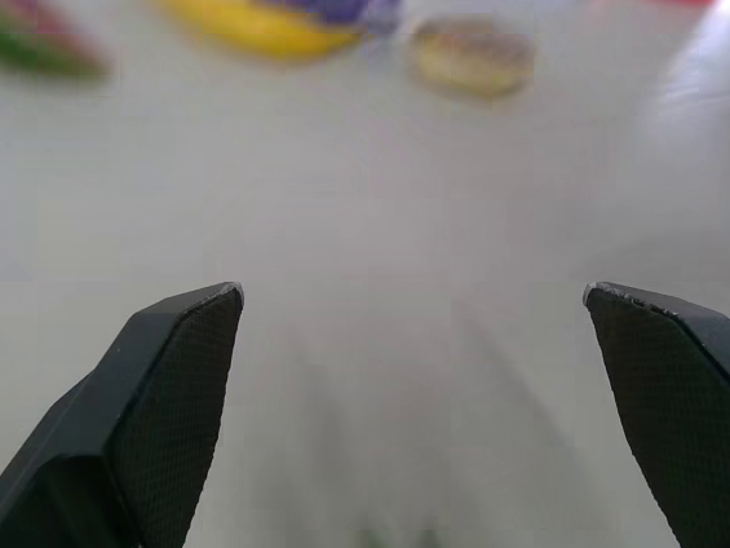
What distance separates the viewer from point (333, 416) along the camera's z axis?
0.161 m

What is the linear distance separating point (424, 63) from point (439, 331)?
225 millimetres

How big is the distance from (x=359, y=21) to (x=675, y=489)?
15.24 inches

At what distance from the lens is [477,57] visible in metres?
0.355

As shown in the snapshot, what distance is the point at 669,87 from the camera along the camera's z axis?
428 mm

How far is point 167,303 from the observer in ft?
0.275

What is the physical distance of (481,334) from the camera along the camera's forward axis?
8.16 inches

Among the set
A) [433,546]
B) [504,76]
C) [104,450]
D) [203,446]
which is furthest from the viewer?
[504,76]

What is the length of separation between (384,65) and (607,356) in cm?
33.3

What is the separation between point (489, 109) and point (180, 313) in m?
0.322

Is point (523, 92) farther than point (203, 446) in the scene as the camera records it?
Yes

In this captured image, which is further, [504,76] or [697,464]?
[504,76]

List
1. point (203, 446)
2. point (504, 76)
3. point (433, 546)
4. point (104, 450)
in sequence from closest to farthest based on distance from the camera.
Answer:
point (104, 450) → point (203, 446) → point (433, 546) → point (504, 76)

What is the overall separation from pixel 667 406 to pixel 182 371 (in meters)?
0.072

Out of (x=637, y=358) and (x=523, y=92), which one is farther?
(x=523, y=92)

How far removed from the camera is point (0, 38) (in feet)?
0.921

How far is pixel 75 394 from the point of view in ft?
0.207

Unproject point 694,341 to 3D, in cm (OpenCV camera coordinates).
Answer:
(4.6, 1.0, 7.0)

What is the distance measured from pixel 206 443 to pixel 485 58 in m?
0.347

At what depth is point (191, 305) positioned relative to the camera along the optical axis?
81 millimetres

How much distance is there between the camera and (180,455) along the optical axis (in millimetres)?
72

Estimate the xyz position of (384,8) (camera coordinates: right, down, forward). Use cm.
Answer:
(1.5, -20.8, 39.1)

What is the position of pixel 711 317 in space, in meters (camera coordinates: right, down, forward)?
(0.051, 0.006, 0.074)
